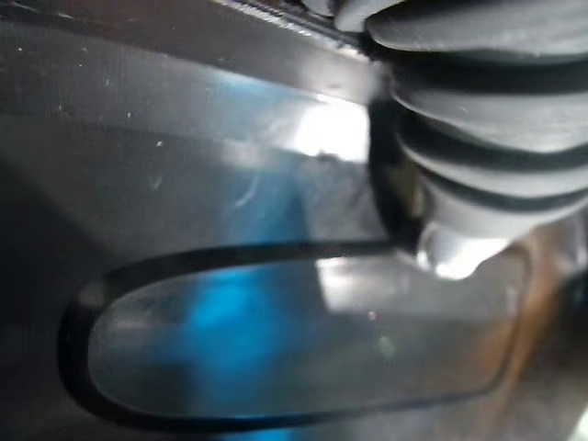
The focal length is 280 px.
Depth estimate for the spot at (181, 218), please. Roughly 7.9 centimeters
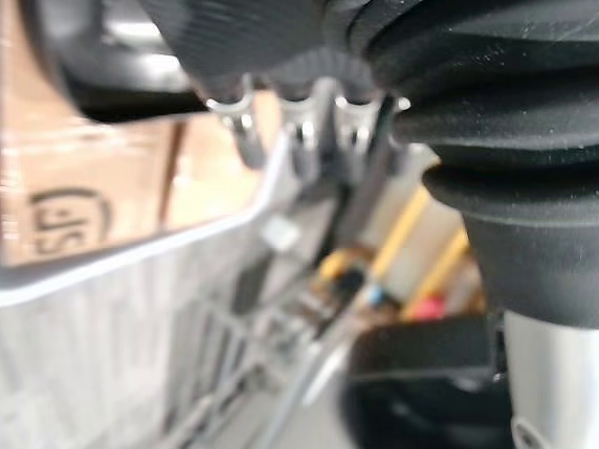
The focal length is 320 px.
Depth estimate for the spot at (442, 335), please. Roughly 13.8 centimeters
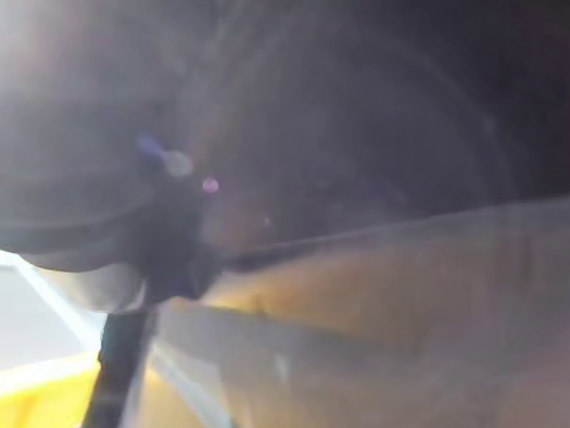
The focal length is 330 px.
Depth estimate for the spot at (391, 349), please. Roughly 7.2 centimeters
